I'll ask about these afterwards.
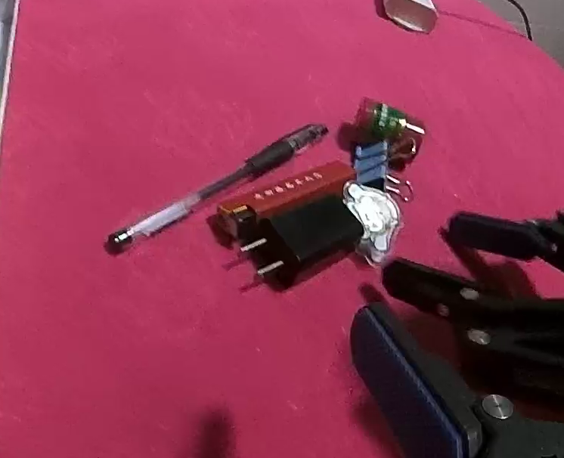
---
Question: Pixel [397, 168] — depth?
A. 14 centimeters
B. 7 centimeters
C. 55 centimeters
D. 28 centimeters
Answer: D

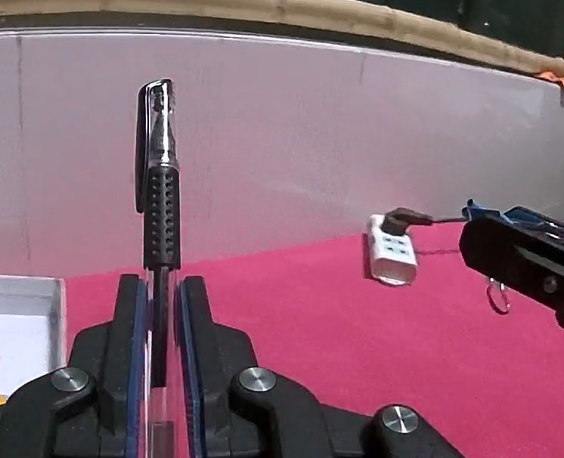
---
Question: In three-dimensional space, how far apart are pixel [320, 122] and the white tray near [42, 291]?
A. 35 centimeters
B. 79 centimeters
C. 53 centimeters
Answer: A

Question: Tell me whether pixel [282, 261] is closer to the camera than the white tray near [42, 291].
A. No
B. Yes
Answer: A

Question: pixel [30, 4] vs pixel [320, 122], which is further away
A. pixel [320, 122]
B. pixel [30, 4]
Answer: A

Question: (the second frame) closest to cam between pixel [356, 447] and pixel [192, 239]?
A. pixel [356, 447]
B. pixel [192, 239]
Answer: A

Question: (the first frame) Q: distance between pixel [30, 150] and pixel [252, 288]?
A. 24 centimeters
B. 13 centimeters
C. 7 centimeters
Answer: B

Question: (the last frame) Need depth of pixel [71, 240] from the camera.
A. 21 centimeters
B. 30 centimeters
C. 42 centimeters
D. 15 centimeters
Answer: C

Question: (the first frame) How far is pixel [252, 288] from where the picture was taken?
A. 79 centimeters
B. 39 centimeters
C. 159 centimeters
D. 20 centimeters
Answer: D

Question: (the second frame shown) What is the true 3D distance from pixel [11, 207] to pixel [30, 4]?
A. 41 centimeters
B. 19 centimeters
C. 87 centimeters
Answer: B

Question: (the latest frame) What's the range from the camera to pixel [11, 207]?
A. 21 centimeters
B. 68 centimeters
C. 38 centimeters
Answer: C

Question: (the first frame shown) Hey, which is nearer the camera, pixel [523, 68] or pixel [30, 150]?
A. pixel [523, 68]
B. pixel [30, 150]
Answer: B

